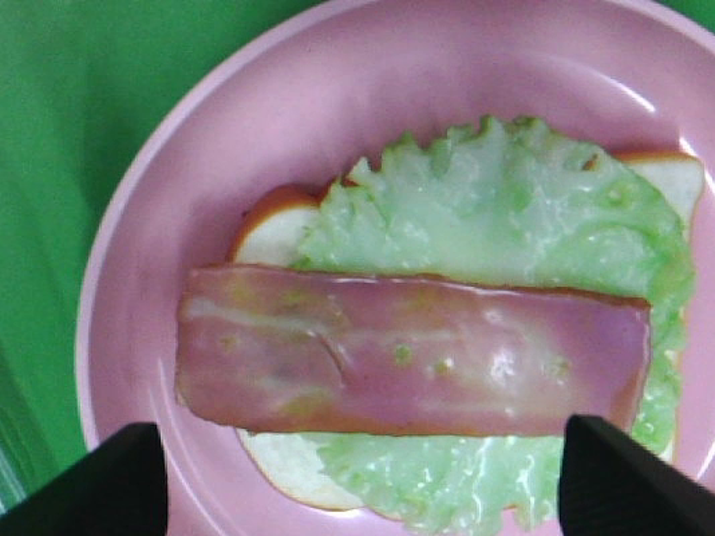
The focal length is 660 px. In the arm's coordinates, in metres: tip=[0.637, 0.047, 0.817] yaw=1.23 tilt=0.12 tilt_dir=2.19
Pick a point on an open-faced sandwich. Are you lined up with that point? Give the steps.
Open-faced sandwich: at (401, 328)
Going straight down, the gripper lands at: (343, 359)
Error right in the image ≈ 0.015 m
Error up in the image ≈ 0.009 m
Image right, in the arm's axes = (cos(yaw), sin(yaw)) = (cos(1.23), sin(1.23)) = (0.334, 0.942)
Image up, in the arm's axes = (-sin(yaw), cos(yaw)) = (-0.942, 0.334)
Move = error right × image right + error up × image up = 0.015 × (0.334, 0.942) + 0.009 × (-0.942, 0.334) = (-0.003, 0.017) m
Goal = tip + move = (0.637, 0.047) + (-0.003, 0.017) = (0.634, 0.064) m
Length of the move = √((-0.003)² + 0.017²) = 0.017 m
Lined up (within 0.02 m)? 0.017 < 0.02, so yes
